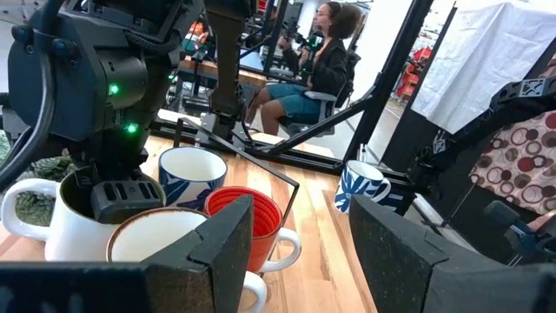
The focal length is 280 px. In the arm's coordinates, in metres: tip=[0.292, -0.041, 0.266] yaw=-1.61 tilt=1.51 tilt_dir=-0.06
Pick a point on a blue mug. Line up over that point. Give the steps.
Blue mug: pixel (192, 168)
Where the gripper would land: below the image
Offset right in the image ≈ -0.094 m
Offset up in the image ≈ 0.232 m
Image right, in the arm's axes = (cos(yaw), sin(yaw)) = (cos(-1.61), sin(-1.61)) = (-0.039, -0.999)
Image up, in the arm's axes = (-sin(yaw), cos(yaw)) = (0.999, -0.039)
Move = offset right · image right + offset up · image up = -0.094 · (-0.039, -0.999) + 0.232 · (0.999, -0.039) = (0.235, 0.085) m
New position = tip + move = (0.292, -0.041) + (0.235, 0.085) = (0.527, 0.044) m
Length of the move = √(0.235² + 0.085²) = 0.250 m
Lined up already (within 0.02 m)? 0.250 ≥ 0.02, so no
